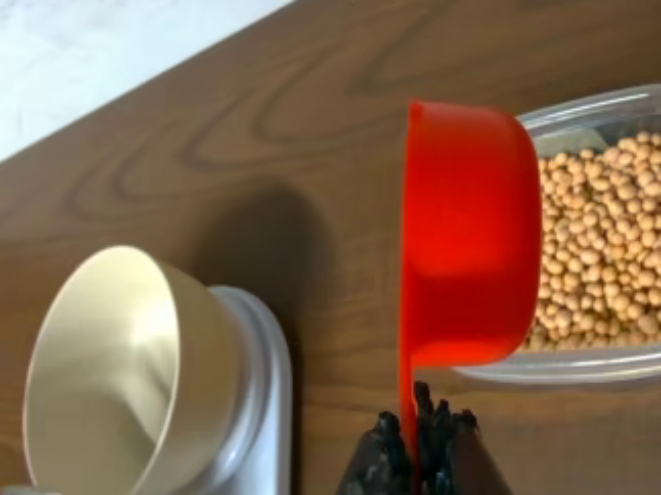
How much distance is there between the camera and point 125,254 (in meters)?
0.437

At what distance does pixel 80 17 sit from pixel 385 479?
60.2cm

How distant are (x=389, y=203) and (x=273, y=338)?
11.9cm

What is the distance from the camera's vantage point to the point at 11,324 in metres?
0.752

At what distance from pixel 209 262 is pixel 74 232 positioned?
229mm

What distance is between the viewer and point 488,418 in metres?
0.354

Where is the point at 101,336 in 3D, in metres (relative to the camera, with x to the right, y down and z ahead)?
(-0.163, 0.064, 0.498)

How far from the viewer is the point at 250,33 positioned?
0.589 m

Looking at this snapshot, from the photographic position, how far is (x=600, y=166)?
0.952ft

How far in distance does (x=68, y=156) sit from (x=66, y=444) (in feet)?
1.272

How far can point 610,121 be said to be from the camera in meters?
0.280

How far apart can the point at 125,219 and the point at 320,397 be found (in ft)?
1.005

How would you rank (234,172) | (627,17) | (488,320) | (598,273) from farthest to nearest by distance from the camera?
(234,172) > (627,17) > (598,273) > (488,320)

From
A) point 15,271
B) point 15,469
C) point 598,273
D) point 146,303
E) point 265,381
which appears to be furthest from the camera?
point 15,271

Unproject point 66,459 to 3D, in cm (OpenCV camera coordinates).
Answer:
(-17.3, 14.1, 46.2)

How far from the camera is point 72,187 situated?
735 millimetres

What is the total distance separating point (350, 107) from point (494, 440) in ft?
0.836

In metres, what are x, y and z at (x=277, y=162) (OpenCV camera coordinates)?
(-0.039, -0.066, 0.522)

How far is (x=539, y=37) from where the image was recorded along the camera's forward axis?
38.9 cm

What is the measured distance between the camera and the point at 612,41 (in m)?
0.356

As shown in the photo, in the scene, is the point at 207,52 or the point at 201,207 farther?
the point at 207,52

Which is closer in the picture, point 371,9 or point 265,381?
point 265,381
